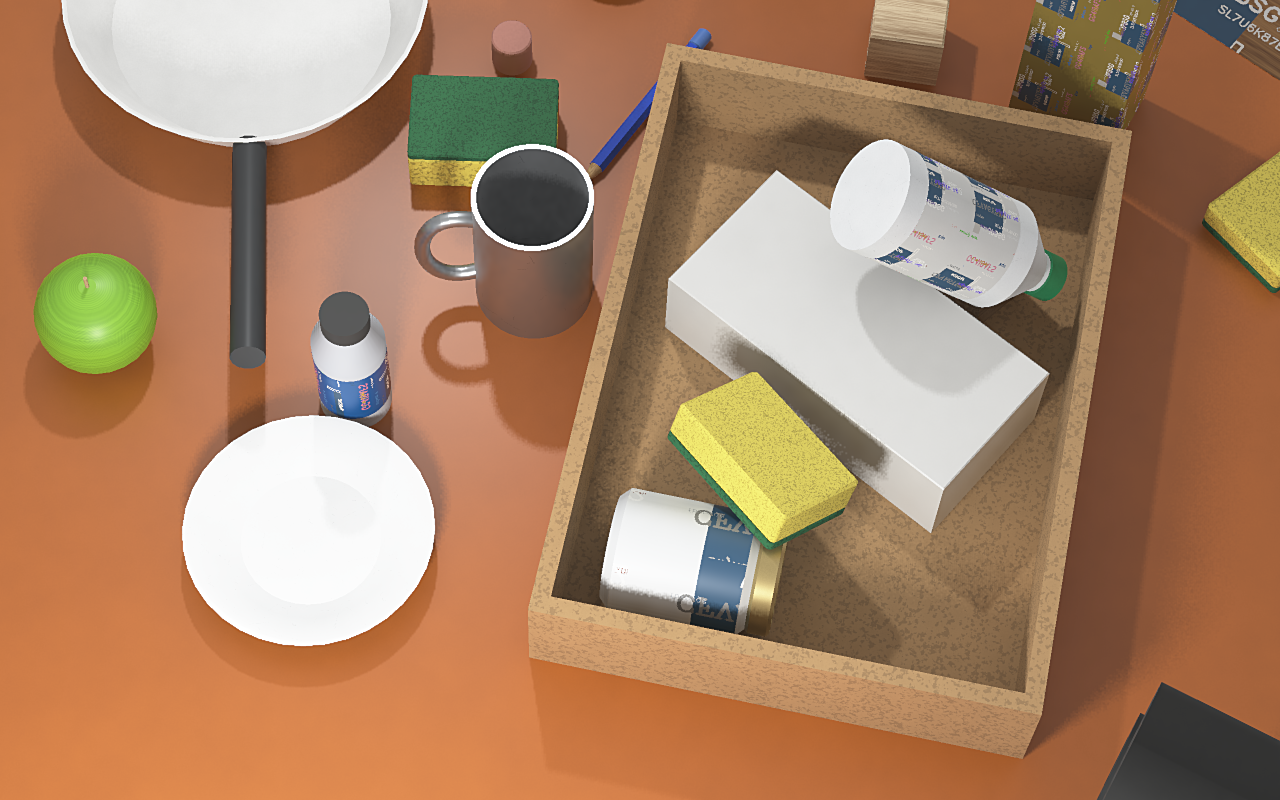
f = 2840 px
Q: is the sponge seen at column 762, row 460 thinner than 0.1 m across
(yes/no)
A: yes
Q: How long is the sponge seen at column 762, row 460 in actual size? Measure in metres.
A: 0.10
